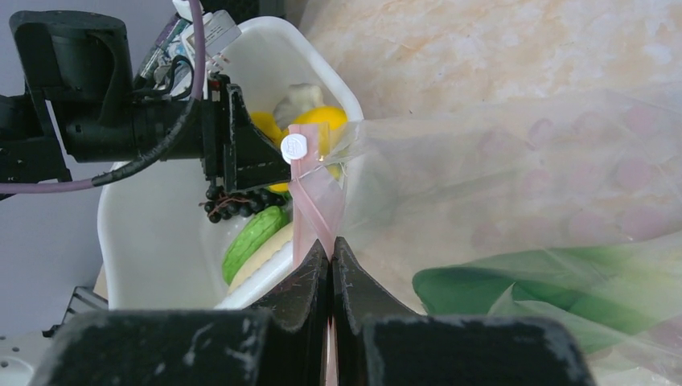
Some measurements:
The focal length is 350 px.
how far apart the spot at (593, 17) and the spot at (216, 120)
(Unit: centimetres) Answer: 38.0 cm.
What's the as-the-crow-flies distance from the spot at (14, 125) to the spot at (420, 111) (centimetres)? Answer: 37.2 cm.
Can you estimate how far the spot at (588, 319) is from the spot at (154, 26) (centimetres)? Answer: 92.8 cm.
